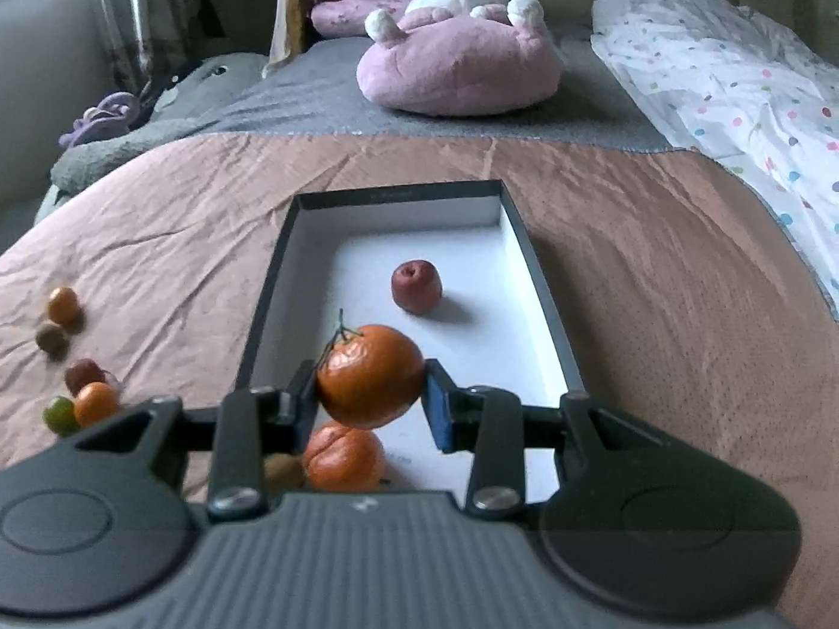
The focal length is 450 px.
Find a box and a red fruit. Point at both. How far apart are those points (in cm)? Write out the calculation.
Box: at (265, 301), depth ~ 28.1 cm
Red fruit: at (416, 286), depth ~ 28.9 cm
Gap in the image plane ~ 9.8 cm
Depth gap = 28.9 - 28.1 = 0.8 cm
Straight-line distance = sqrt(gap in the image plane**2 + depth gap**2) = sqrt(9.8**2 + 0.8**2) = 9.8 cm
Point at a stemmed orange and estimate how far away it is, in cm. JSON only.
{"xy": [370, 376], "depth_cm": 11.3}
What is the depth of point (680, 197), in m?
0.388
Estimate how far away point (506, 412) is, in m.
0.082
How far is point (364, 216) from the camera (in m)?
0.379
